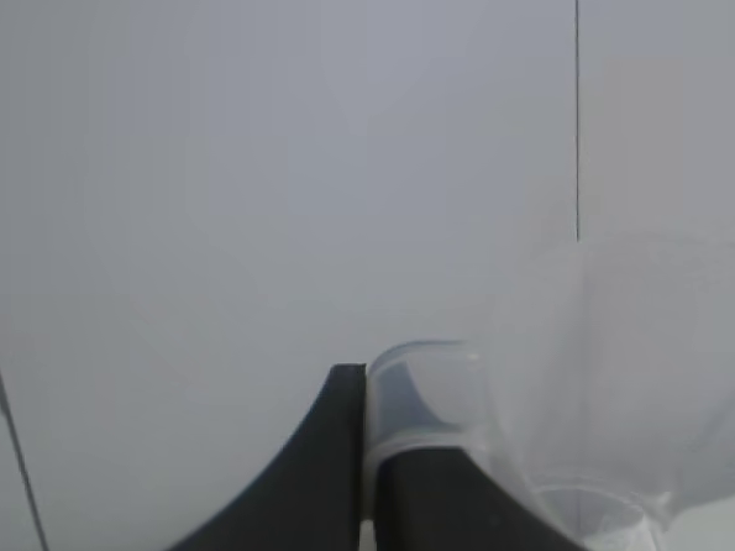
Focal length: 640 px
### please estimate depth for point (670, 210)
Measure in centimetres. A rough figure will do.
Roughly 48cm

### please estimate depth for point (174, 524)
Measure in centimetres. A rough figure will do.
Roughly 44cm

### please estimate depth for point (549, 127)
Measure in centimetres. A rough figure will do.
Roughly 43cm

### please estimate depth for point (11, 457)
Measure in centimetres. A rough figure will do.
Roughly 39cm

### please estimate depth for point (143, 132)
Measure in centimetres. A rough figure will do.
Roughly 36cm

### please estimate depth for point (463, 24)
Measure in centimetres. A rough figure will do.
Roughly 40cm

